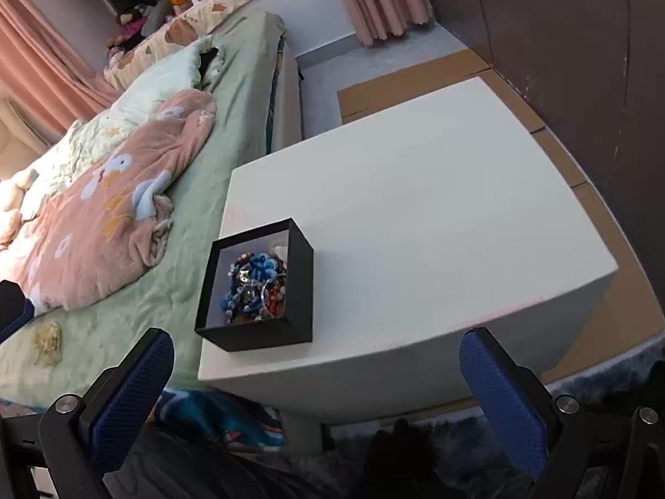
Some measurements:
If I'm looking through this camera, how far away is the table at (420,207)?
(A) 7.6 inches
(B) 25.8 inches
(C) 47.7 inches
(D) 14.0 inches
D
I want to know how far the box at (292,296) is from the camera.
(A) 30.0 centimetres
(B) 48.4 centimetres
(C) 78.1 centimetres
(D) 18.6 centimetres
A
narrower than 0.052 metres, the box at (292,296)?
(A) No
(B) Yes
A
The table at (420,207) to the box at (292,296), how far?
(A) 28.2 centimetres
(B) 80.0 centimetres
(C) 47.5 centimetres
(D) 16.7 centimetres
D
